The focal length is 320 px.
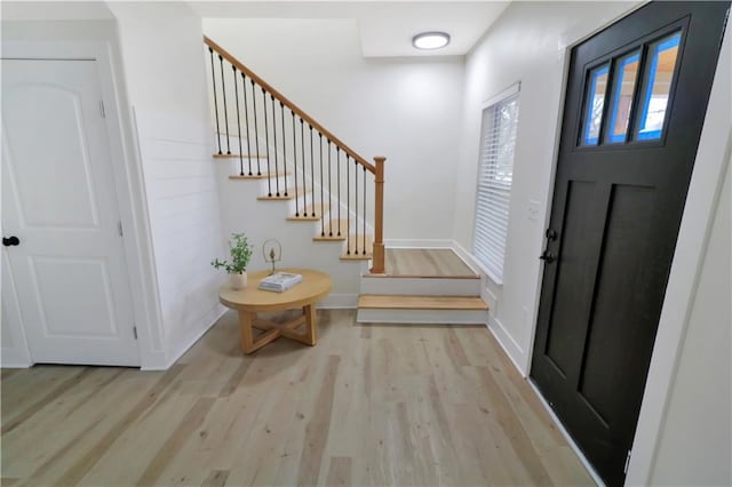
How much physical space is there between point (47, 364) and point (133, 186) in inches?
61.5

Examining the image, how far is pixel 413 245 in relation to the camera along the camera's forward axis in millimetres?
4605

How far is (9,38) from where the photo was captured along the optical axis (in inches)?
74.6

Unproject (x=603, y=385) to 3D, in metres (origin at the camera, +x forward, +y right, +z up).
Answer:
(1.55, 1.15, -0.69)

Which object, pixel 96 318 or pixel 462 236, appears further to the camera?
pixel 462 236

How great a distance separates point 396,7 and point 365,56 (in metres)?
1.47

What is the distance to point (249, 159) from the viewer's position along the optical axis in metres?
3.24

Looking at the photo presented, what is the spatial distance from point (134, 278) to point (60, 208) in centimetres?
66

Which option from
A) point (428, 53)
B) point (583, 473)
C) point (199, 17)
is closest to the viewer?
point (583, 473)

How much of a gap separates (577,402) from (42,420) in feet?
10.1

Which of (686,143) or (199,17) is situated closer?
(686,143)

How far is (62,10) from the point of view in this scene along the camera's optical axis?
1831 mm

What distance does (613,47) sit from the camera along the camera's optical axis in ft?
4.97

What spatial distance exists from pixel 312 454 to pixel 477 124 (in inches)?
139

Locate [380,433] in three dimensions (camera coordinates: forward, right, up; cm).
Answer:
(180, 8, -107)

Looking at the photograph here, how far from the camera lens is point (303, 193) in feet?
12.1

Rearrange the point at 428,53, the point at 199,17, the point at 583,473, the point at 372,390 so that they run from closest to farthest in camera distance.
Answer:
the point at 583,473, the point at 372,390, the point at 199,17, the point at 428,53

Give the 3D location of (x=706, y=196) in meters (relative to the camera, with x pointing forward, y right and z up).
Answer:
(1.03, 1.09, 0.15)

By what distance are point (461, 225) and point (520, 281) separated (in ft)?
6.06

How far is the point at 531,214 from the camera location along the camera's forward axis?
7.41ft

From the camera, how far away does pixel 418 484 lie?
151 centimetres

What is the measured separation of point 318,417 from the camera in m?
1.92
